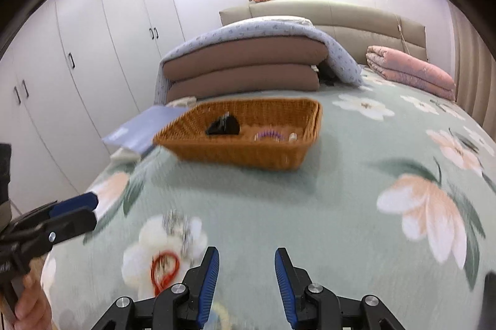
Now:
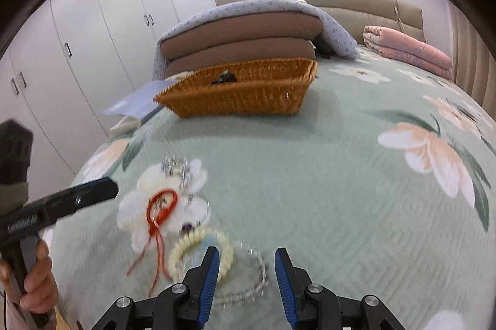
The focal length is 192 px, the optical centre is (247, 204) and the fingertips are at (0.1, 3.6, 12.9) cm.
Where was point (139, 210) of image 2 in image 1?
[144, 268]
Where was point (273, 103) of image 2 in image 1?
[274, 159]
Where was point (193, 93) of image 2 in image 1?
[192, 143]
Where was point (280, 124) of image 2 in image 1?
[280, 182]
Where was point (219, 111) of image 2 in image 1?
[220, 159]
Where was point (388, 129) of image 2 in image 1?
[389, 186]
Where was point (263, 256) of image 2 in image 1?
out of view
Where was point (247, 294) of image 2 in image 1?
out of view
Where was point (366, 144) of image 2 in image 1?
[365, 209]
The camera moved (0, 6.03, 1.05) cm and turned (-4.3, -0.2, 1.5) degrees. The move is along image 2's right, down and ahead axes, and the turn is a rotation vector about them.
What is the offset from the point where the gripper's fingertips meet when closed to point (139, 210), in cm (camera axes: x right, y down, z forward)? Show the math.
Same point in image 1: (144, 268)
Lens distortion: too large to triangulate
Depth by eye ≈ 20.1 cm
Right of the camera ≈ -12.7 cm
Down from the camera ≈ 0.8 cm
Offset = (right, down, depth) - fingertips = (-12.7, 0.8, 20.1) - (0.1, 3.6, 12.9) = (-12.8, -2.8, 7.2) cm
Between the fingers? no
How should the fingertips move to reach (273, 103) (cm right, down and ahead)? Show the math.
Same point in image 1: (274, 159)
Lens distortion: too large to triangulate
Depth by eye ≈ 23.9 cm
Right of the camera ≈ 3.7 cm
Down from the camera ≈ -14.0 cm
Offset = (right, down, depth) - fingertips = (3.7, -14.0, 23.9) - (0.1, 3.6, 12.9) = (3.6, -17.6, 11.0) cm
Between the fingers? no
